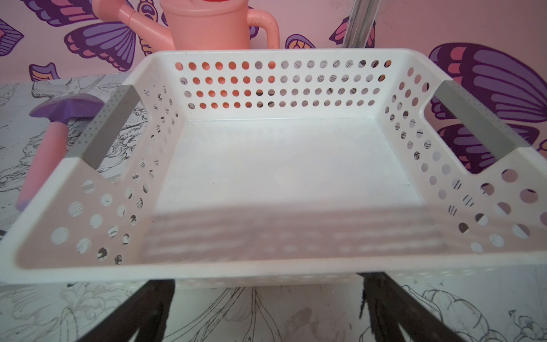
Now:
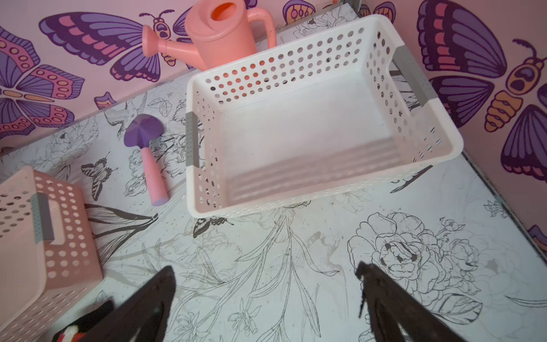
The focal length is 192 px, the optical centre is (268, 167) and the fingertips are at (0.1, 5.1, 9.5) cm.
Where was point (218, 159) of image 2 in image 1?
[154, 176]
